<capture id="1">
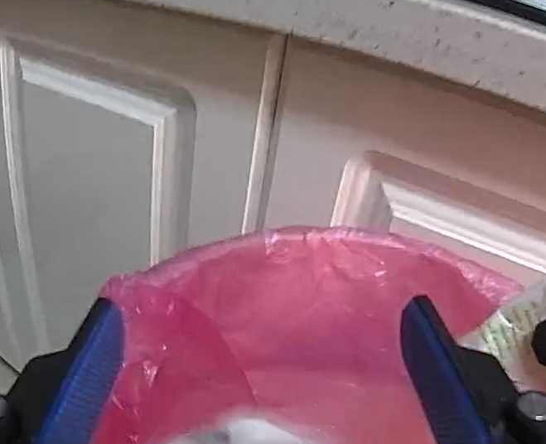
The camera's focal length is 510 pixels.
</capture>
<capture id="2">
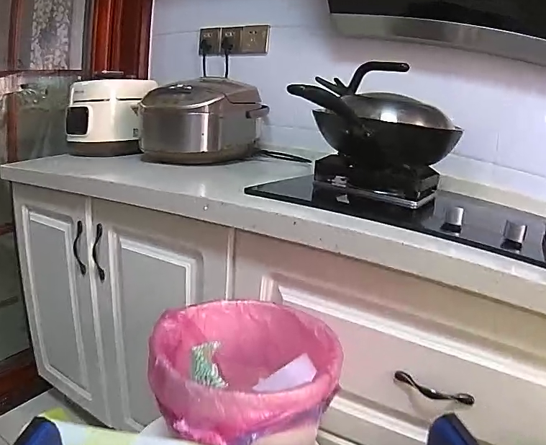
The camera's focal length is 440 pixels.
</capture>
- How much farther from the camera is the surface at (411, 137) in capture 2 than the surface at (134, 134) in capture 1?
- 12.8 inches
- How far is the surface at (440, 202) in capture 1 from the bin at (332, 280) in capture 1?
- Approximately 3.8 inches
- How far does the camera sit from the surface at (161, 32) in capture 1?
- Approximately 14.2 inches
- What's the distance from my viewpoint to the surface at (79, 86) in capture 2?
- Approximately 45.2 inches
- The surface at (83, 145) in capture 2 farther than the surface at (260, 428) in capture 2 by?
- Approximately 28.8 inches
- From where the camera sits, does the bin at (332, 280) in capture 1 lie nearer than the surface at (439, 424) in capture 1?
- Nope
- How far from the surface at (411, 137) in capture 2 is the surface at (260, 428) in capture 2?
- Approximately 21.6 inches
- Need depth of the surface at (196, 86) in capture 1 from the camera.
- Approximately 14.6 inches
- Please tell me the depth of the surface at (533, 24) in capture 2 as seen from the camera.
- Approximately 31.0 inches
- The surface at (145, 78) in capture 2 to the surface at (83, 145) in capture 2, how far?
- Approximately 18.2 inches
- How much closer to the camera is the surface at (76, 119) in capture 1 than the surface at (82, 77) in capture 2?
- 38.6 inches
